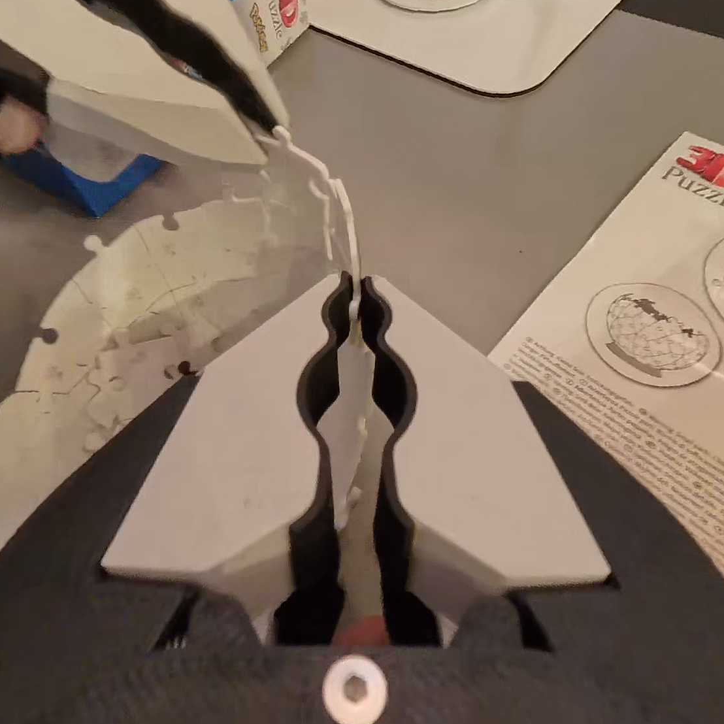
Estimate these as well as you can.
For the spot at column 559, row 428 versus the spot at column 557, row 336, closer to the camera is the spot at column 559, row 428.
For the spot at column 474, row 470 versus the spot at column 600, row 285, closer to the camera is the spot at column 474, row 470.
For the spot at column 342, row 423 versus the spot at column 709, row 208, closer to the camera is the spot at column 342, row 423.
The distance from the spot at column 600, row 285 to the spot at column 557, row 336 is thirty-four millimetres.
From the lens, the spot at column 215, row 557 is about sixty-seven millimetres away.
